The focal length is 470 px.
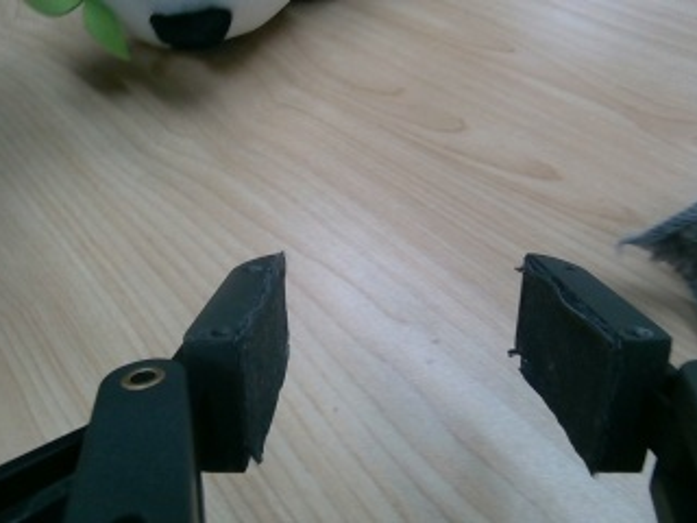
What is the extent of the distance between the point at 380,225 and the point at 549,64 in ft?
0.432

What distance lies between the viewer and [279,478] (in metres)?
0.149

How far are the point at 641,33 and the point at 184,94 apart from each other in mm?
250

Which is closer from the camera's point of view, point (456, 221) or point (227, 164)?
point (456, 221)

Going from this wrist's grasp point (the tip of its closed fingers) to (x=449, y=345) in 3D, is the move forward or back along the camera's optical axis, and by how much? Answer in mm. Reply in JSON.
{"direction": "forward", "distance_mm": 53}

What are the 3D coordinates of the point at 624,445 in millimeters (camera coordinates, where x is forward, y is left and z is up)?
(70, -42, -28)

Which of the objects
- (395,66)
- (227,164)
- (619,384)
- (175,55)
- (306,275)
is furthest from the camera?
(175,55)

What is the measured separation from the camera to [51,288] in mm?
207

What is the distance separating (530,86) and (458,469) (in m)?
0.184

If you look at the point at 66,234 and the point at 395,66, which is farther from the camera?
the point at 395,66

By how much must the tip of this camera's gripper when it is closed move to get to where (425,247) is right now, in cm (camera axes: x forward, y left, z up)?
(7.7, -1.8, 1.4)

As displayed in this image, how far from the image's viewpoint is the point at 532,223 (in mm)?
187

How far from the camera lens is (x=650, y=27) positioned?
0.244 m

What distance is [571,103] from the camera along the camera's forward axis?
221 millimetres

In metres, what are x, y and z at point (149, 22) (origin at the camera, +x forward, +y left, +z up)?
(0.240, 0.100, 0.120)

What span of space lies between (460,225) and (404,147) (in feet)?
0.172

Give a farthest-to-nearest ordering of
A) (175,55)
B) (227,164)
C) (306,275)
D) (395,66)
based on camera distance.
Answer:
(175,55) → (395,66) → (227,164) → (306,275)

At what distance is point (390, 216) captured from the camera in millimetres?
200

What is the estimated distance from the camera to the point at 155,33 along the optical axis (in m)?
0.244

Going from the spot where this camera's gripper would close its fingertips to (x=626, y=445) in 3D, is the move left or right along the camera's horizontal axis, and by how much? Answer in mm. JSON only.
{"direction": "right", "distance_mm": 30}

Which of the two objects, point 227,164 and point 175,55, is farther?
point 175,55

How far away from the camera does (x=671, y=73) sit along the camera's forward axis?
0.732 feet

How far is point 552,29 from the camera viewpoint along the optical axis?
0.834 feet

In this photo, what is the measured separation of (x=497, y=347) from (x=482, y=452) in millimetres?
36

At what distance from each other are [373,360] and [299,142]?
12.0cm

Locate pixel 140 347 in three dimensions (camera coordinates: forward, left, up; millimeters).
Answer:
(184, 80, -33)

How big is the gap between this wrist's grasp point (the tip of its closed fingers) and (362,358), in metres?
0.061
